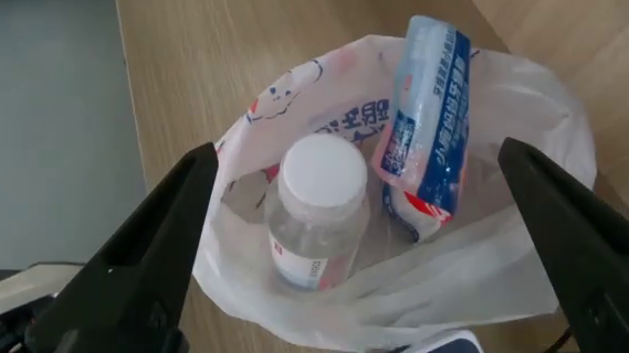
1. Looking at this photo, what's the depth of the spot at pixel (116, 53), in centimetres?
Around 123.0 centimetres.
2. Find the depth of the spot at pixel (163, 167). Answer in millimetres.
Around 395 millimetres.
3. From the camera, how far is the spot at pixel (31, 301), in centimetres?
Around 78.9 centimetres.
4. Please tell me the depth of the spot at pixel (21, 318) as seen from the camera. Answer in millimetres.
Around 766 millimetres.
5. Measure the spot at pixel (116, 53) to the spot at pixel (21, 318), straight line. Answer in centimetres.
Around 85.3 centimetres.
